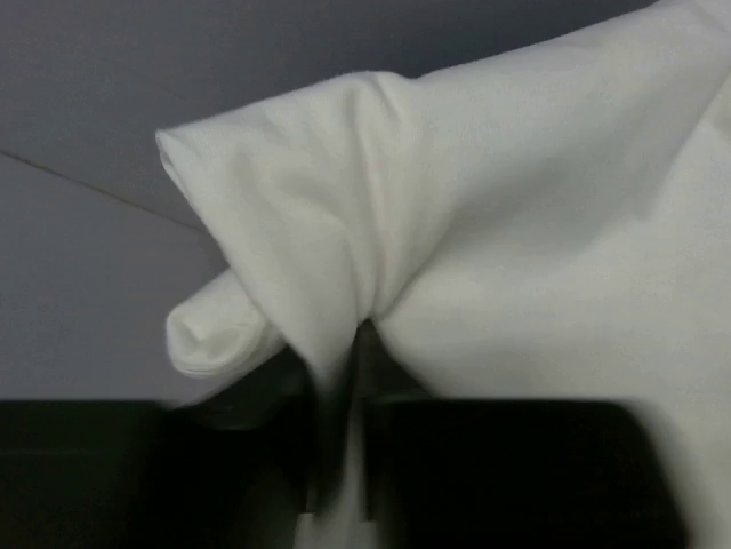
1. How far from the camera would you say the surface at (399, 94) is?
114 millimeters
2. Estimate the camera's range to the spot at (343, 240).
111 millimeters
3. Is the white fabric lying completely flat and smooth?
No, it is bunched up and folded.
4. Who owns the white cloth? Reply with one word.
Unknown
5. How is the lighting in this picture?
Dim, with soft shadows
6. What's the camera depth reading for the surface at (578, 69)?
125 millimeters
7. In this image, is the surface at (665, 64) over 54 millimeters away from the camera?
yes
